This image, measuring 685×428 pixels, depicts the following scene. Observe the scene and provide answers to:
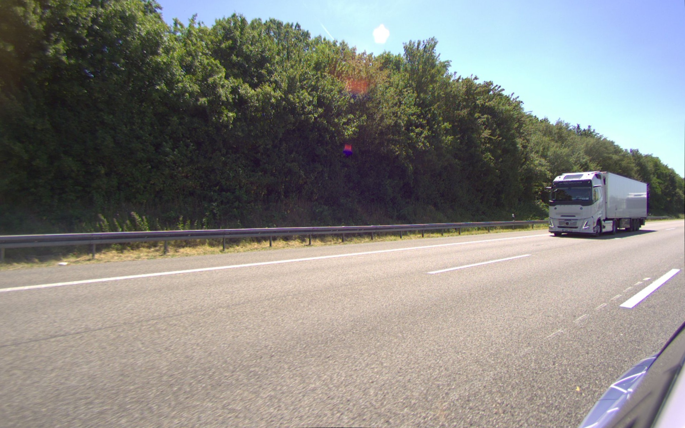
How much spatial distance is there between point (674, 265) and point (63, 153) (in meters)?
19.6

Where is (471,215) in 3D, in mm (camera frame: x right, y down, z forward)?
(11779, 460, 31231)

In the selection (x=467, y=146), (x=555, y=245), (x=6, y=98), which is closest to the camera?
(x=6, y=98)

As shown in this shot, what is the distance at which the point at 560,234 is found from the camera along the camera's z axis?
69.5 ft

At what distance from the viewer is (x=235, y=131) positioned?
1713 cm

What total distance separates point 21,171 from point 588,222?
27.1 m

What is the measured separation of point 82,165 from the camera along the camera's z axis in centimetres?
1414

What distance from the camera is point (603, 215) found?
21369 millimetres

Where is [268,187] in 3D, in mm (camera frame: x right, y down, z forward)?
(-4040, -1271, 20463)

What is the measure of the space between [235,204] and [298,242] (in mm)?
3495

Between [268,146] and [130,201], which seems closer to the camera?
[130,201]

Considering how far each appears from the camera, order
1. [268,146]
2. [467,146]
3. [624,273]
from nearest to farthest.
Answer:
[624,273] < [268,146] < [467,146]

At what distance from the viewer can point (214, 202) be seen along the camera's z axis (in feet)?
51.5

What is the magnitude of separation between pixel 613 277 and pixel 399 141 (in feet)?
57.1

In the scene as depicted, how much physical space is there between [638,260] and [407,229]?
13141 mm

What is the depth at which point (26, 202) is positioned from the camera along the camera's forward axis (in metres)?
12.8

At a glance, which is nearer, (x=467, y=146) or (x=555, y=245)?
(x=555, y=245)

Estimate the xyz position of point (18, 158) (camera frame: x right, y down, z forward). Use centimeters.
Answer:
(-1088, -169, 1207)

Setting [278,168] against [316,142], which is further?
[316,142]

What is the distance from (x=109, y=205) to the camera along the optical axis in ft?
45.6

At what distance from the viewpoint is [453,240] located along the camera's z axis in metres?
17.2

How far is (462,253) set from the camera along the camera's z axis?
1190cm

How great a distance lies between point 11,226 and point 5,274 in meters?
4.99
